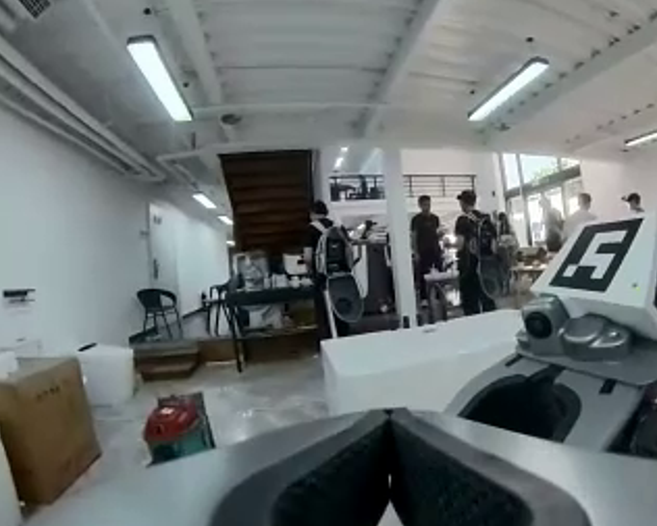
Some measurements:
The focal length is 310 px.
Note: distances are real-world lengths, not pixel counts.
The straight-line distance between the spot at pixel <589, 391> and the spot at pixel <502, 61> is 347 cm.
The distance from the camera to the spot at pixel <167, 1> is 154 cm.
The range from the camera to the spot at pixel <562, 144> is 427 cm.
From the look of it, the spot at pixel <393, 167> is 413 cm from the camera.
Comparing the spot at pixel <522, 279> with the spot at pixel <502, 61>, the nearer to the camera is the spot at pixel <502, 61>.
The spot at pixel <132, 235> appears at a camera distance of 425 cm.
The spot at pixel <589, 391> is at a depth of 12 cm.
A string stretched from the spot at pixel <132, 235> to the spot at pixel <562, 144> would measure 693 cm.
